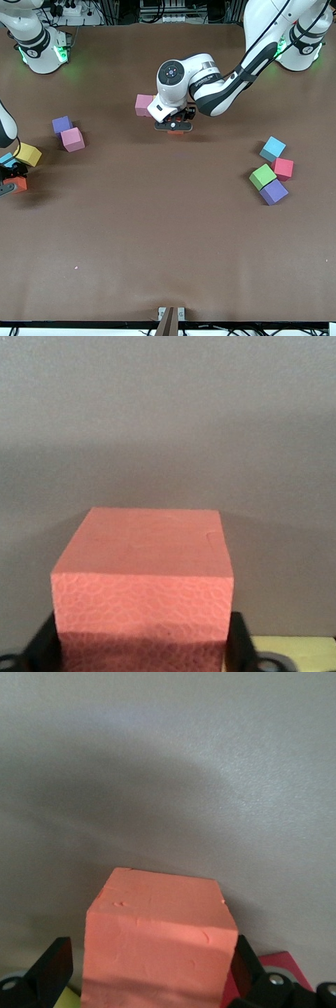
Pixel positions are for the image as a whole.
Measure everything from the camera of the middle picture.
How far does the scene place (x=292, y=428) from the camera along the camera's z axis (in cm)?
16.1

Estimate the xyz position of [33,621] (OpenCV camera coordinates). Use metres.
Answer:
(-0.071, 0.061, 0.198)

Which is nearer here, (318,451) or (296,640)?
(318,451)

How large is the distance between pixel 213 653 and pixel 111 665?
0.116ft

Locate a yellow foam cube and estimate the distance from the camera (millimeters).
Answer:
(285, 649), 186 millimeters

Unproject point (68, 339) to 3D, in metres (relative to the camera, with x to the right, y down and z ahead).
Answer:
(-0.041, -0.068, 0.154)

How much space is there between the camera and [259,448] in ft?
0.54

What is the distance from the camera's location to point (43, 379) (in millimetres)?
159

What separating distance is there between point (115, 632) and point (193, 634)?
26mm

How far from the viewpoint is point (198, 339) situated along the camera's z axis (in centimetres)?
15.2

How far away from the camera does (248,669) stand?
0.11m

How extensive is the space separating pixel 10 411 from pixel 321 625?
0.597 feet

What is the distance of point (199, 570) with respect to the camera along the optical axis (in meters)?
0.12

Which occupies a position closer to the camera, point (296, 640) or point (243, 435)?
point (243, 435)

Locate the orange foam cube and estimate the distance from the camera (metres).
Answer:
(142,621), 0.124 metres

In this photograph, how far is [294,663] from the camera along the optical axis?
6.88 inches

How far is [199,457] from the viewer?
0.546ft

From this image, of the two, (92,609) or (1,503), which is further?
(1,503)

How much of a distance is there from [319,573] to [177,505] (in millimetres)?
77
